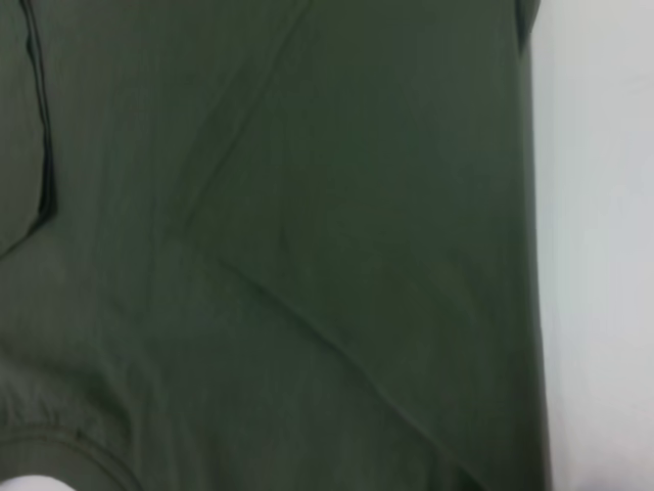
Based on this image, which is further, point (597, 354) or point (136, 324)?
point (136, 324)

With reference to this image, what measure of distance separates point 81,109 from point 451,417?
0.281 m

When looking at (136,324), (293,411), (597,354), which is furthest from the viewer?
(136,324)

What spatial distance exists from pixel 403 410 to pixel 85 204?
0.223m

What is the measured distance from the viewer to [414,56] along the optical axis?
244mm

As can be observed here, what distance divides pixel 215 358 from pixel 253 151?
9.7 centimetres

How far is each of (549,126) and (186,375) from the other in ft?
0.630

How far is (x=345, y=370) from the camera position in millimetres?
246

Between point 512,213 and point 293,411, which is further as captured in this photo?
point 293,411

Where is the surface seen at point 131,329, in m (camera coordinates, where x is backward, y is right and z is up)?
(-0.317, -0.103, -0.042)

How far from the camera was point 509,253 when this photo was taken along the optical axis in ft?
0.701

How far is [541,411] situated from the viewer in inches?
7.99

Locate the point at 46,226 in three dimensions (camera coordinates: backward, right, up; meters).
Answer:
(-0.369, -0.169, 0.012)

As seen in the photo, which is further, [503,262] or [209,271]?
[209,271]

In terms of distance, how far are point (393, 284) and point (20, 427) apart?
24.6cm

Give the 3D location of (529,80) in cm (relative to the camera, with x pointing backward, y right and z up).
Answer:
(-21.8, 6.9, 5.8)

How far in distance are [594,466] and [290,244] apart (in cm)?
14.2

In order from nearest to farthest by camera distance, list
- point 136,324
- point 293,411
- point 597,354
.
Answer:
point 597,354
point 293,411
point 136,324

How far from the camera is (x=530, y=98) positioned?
217 millimetres

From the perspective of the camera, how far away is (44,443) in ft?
1.112

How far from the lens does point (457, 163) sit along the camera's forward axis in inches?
8.97

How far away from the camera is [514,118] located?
0.219 metres

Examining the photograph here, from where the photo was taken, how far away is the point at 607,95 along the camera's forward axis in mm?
203
